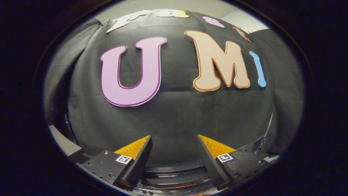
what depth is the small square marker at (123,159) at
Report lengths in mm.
58 mm
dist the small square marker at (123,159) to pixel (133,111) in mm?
259 mm
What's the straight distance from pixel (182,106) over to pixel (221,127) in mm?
201 mm
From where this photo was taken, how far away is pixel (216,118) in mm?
328 mm
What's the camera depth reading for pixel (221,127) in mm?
334 mm
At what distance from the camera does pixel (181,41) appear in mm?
291 mm
